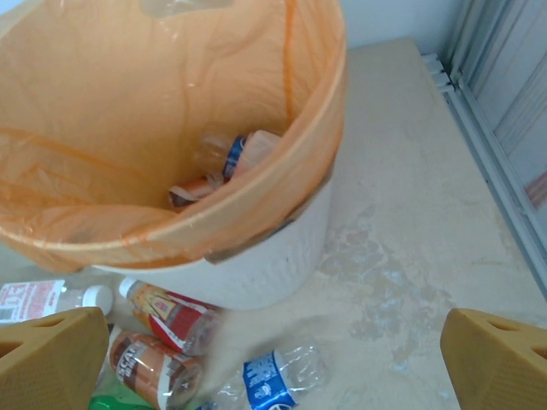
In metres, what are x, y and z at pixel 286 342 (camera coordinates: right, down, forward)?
(0.018, 0.167, 0.401)

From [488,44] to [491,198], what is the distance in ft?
0.807

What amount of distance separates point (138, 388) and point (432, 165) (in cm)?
46.0

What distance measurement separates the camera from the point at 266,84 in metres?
0.364

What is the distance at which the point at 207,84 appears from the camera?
0.383 meters

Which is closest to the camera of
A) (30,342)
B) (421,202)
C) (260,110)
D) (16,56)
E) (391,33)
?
(30,342)

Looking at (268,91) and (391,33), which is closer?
(268,91)

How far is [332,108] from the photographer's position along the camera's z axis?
0.175 m

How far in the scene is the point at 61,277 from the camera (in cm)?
49.4

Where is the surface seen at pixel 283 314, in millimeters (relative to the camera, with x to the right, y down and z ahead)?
(15, 138, 416)

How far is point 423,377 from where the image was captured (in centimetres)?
36.1

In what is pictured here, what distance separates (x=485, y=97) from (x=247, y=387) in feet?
1.784

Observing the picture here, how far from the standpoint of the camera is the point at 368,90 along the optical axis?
551 millimetres

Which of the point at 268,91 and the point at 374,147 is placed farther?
the point at 374,147

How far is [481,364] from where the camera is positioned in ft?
0.252

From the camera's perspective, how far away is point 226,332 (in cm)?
41.7

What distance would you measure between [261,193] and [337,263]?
0.299 meters

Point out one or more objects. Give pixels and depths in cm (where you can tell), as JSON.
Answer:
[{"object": "clear blue-labelled bottle", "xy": [278, 376]}, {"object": "bin", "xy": [273, 257], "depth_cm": 25.8}]
